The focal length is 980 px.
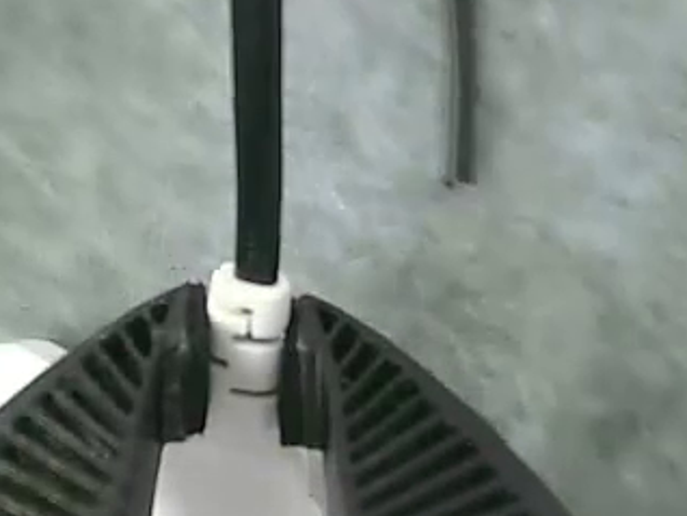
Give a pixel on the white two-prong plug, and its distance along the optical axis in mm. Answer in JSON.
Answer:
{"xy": [236, 499], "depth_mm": 133}

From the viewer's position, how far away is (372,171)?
0.184 m

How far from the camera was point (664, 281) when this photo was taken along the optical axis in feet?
0.604

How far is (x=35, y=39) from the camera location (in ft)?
0.599

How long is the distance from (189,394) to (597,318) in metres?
0.091

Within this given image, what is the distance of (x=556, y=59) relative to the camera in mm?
189

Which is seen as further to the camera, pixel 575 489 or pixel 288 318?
pixel 575 489

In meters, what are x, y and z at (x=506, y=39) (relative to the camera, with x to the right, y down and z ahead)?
(0.032, -0.042, 0.189)

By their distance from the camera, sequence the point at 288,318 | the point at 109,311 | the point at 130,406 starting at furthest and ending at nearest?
the point at 109,311, the point at 288,318, the point at 130,406

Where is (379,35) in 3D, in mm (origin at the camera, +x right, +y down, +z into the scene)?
(7, -43, 187)

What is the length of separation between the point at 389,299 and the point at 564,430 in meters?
0.038

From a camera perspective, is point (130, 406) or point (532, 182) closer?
point (130, 406)

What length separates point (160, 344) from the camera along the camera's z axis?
11.7cm

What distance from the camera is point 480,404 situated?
179 mm

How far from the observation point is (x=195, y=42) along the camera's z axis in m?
0.185

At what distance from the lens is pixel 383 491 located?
0.322 ft

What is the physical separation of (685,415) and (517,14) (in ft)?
0.261
